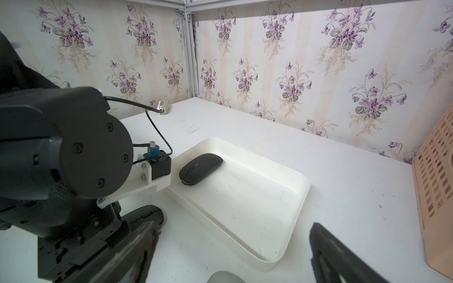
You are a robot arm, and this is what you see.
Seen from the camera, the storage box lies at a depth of 0.311 m.
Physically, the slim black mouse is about 0.107 m in length.
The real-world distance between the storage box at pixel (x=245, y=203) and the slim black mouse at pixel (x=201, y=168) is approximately 0.123 m.
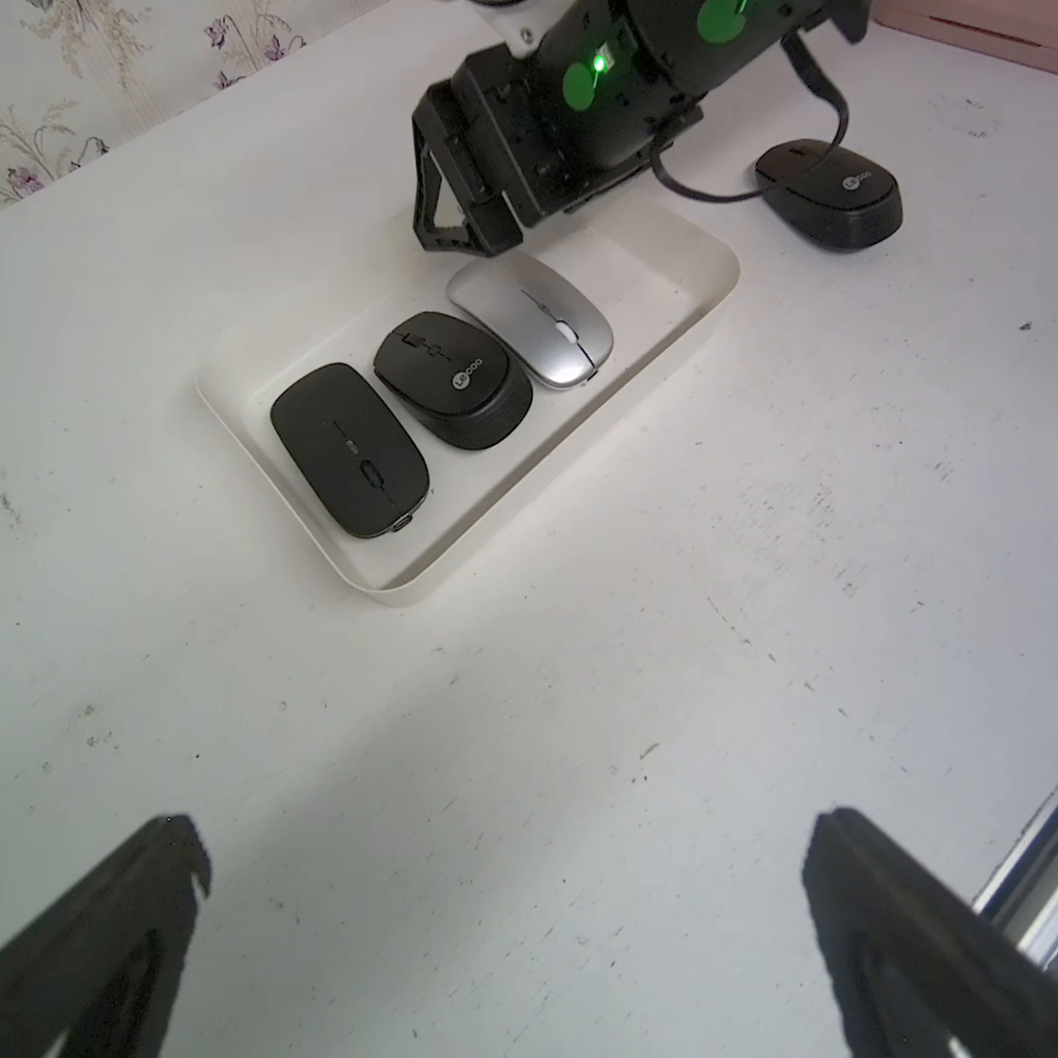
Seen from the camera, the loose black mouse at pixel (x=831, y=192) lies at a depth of 0.390 m.
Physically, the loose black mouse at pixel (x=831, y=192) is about 0.095 m in length.
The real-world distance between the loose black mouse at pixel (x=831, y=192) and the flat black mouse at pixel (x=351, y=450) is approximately 0.322 m.
